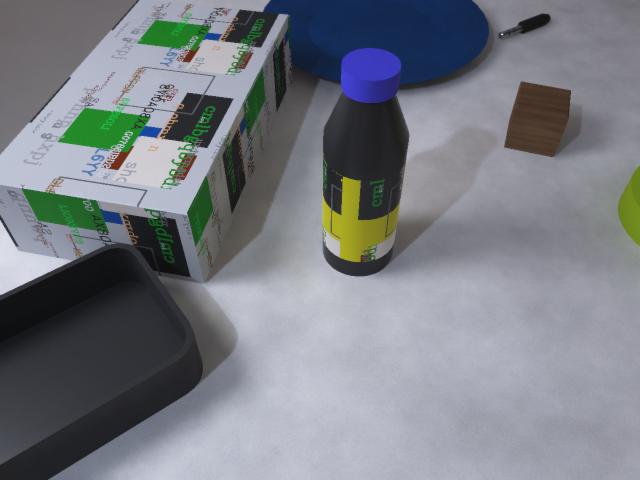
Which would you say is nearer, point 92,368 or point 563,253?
point 92,368

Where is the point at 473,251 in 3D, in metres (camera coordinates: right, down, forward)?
(0.105, 0.008, 0.400)

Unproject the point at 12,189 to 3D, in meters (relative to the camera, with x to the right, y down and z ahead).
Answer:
(-0.183, -0.030, 0.349)

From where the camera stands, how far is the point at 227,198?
0.40 m

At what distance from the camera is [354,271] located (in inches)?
15.04

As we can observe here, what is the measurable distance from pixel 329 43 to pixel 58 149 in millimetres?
299

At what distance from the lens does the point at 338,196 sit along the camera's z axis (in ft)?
1.11

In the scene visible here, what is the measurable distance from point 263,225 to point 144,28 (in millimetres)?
195

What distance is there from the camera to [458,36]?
1.863 feet

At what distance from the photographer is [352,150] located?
31.0 cm

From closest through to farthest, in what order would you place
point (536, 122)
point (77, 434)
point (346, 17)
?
point (77, 434) < point (536, 122) < point (346, 17)

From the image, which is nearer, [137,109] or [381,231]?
[381,231]

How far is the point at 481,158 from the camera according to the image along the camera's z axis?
464 mm

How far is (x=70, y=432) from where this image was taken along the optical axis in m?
0.28

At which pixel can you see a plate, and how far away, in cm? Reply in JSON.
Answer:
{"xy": [388, 26], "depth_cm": 59.3}

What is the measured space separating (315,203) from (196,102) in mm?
110

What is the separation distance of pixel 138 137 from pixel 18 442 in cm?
19.0

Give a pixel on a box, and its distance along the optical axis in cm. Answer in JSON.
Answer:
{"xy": [151, 138], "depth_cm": 37.6}

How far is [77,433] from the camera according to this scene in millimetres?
289
